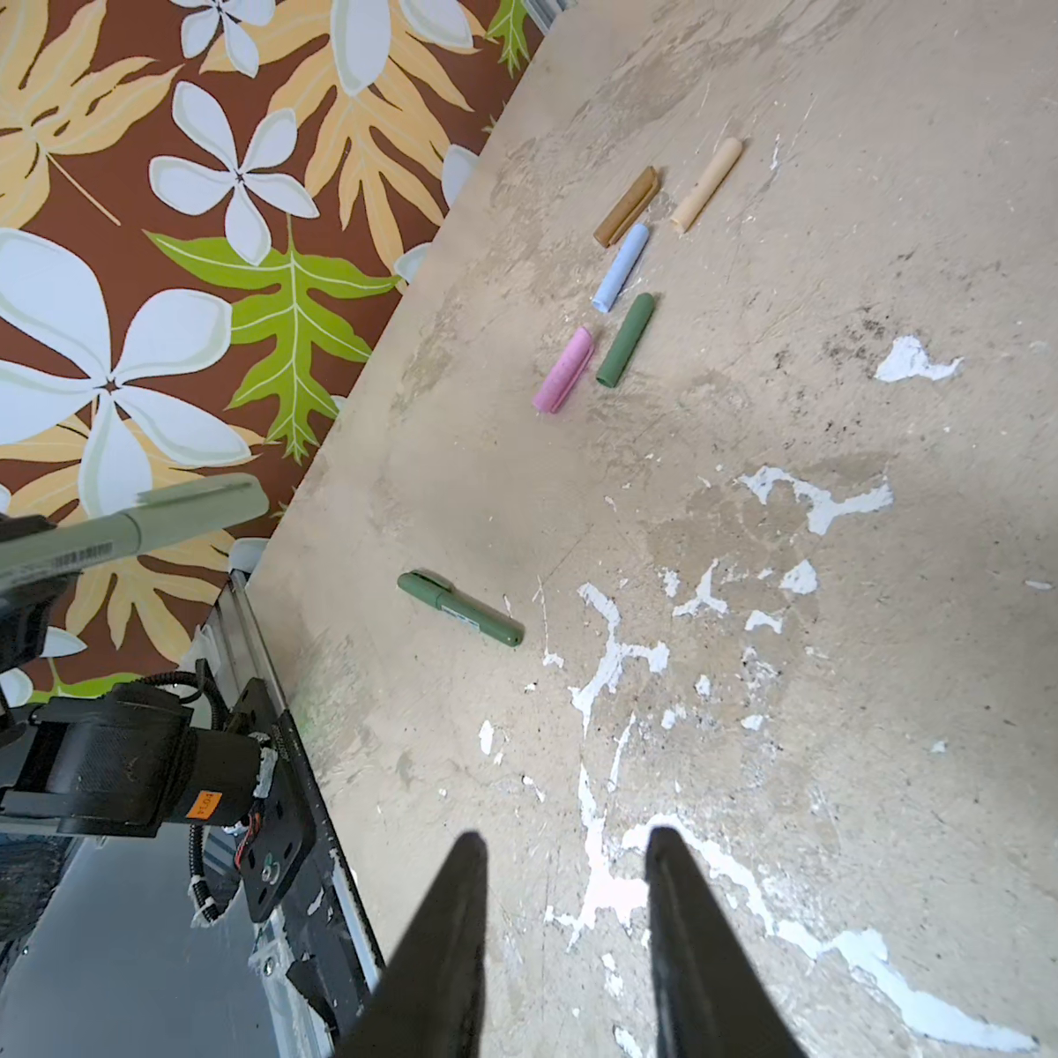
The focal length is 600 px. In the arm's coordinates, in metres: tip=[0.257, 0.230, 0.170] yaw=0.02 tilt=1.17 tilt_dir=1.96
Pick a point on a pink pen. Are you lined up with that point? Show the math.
Pink pen: pixel (581, 346)
Where the gripper would land if lowered vertically: (863, 898)
Gap right in the picture ~ -0.091 m
Gap up in the picture ~ 0.295 m
Picture right, in the arm's axes = (cos(yaw), sin(yaw)) = (cos(0.02), sin(0.02)) = (1.000, 0.020)
Picture up, in the arm's axes = (-sin(yaw), cos(yaw)) = (-0.020, 1.000)
Move = gap right * picture right + gap up * picture up = -0.091 * (1.000, 0.020) + 0.295 * (-0.020, 1.000) = (-0.097, 0.293) m
Goal = tip + move = (0.257, 0.230) + (-0.097, 0.293) = (0.160, 0.523) m
Distance to move = sqrt((-0.097)**2 + 0.293**2) = 0.309 m
Lined up (within 0.02 m)? 0.309 >= 0.02, so no
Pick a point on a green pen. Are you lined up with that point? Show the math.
Green pen: pixel (422, 585)
Where the gripper would land if lowered vertically: (863, 898)
Gap right in the picture ~ -0.241 m
Gap up in the picture ~ 0.183 m
Picture right, in the arm's axes = (cos(yaw), sin(yaw)) = (cos(0.02), sin(0.02)) = (1.000, 0.020)
Picture up, in the arm's axes = (-sin(yaw), cos(yaw)) = (-0.020, 1.000)
Move = gap right * picture right + gap up * picture up = -0.241 * (1.000, 0.020) + 0.183 * (-0.020, 1.000) = (-0.245, 0.178) m
Goal = tip + move = (0.257, 0.230) + (-0.245, 0.178) = (0.012, 0.408) m
Distance to move = sqrt((-0.245)**2 + 0.178**2) = 0.303 m
Lined up (within 0.02 m)? 0.303 >= 0.02, so no
